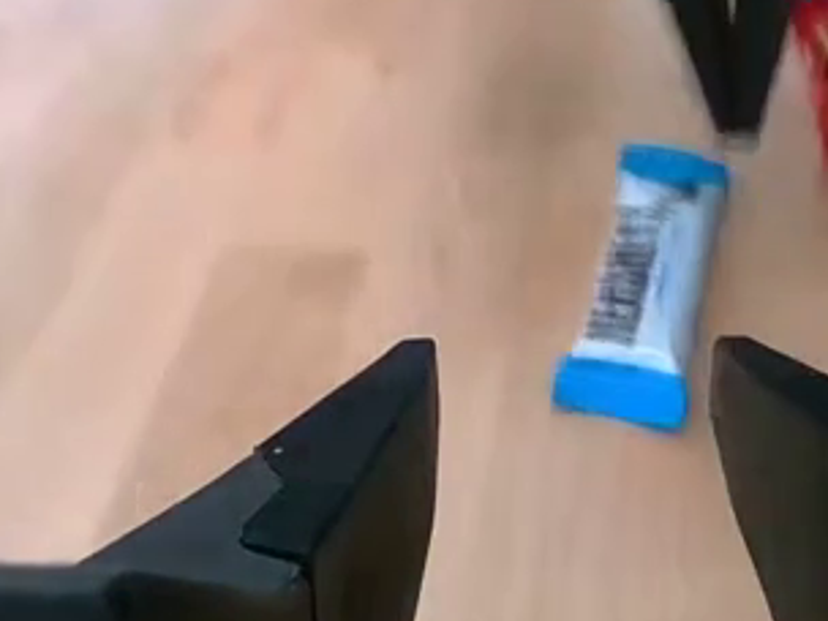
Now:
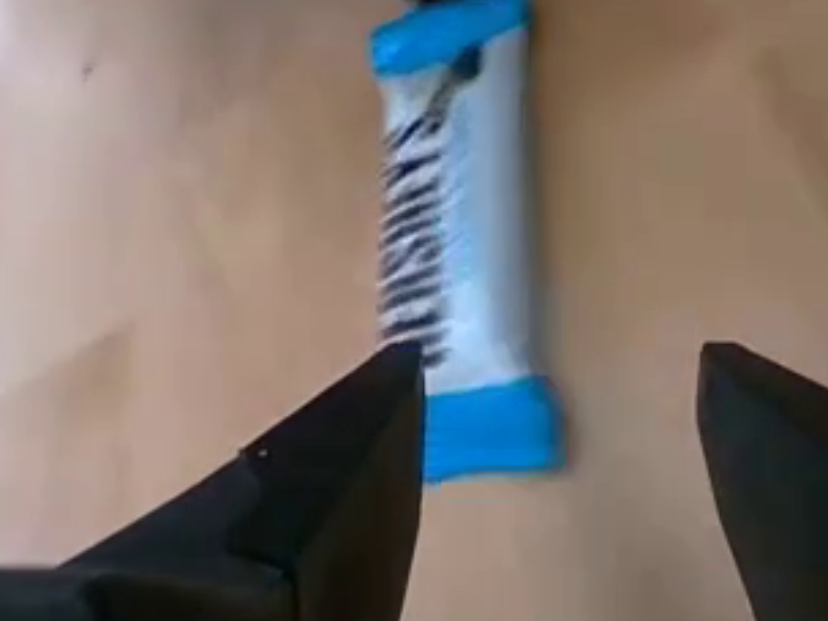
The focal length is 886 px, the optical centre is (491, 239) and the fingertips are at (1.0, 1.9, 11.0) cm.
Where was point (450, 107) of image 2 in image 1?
[672, 210]
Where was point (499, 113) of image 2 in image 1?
[698, 239]
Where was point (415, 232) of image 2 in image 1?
[630, 266]
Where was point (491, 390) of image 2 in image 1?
[654, 373]
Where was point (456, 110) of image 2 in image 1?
[675, 214]
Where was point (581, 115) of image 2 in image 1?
[739, 282]
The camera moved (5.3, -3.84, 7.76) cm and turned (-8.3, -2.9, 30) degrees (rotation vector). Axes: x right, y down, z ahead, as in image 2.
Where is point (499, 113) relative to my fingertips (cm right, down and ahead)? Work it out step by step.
In image 1: (698, 239)
Lens distortion: small
With the camera's turn undone = (698, 239) rotated by (8.3, 2.9, -30) degrees = (686, -5)
Disparity in x = 686 - 499 = 187 px
Pixels from centre = 686 - 491 = 195 px
Depth = (focal length × move right - pixels from centre × move ahead) / disparity = (886 × 5.3 - 195 × 7.76) / 187 = (4695.8 - 1513.2) / 187 = 3182.6 / 187 = 17.0 cm
Right of the camera = (x - centre x) × depth / focal length = (499 - 491) × 17.0 / 886 = 0.2 cm
Down from the camera = (y - centre y) × depth / focal length = (113 - 239) × 17.0 / 886 = -2.4 cm
Offset = (right, down, depth) - fingertips = (0.2, -2.4, 17.0) - (1.0, 1.9, 11.0) = (-0.8, -4.3, 6.0) cm
Between the fingers? no
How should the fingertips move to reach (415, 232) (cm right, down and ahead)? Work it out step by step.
In image 1: (630, 266)
Lens distortion: small
With the camera's turn undone = (630, 266) rotated by (8.3, 2.9, -30) degrees = (638, 56)
Disparity in x = 638 - 415 = 223 px
Pixels from centre = 638 - 491 = 147 px
Depth = (focal length × move right - pixels from centre × move ahead) / disparity = (886 × 5.3 - 147 × 7.76) / 223 = (4695.8 - 1140.72) / 223 = 3555.08 / 223 = 15.9 cm
Right of the camera = (x - centre x) × depth / focal length = (415 - 491) × 15.9 / 886 = -1.4 cm
Down from the camera = (y - centre y) × depth / focal length = (232 - 239) × 15.9 / 886 = -0.1 cm
Offset = (right, down, depth) - fingertips = (-1.4, -0.1, 15.9) - (1.0, 1.9, 11.0) = (-2.4, -2.0, 4.9) cm
Between the fingers? no
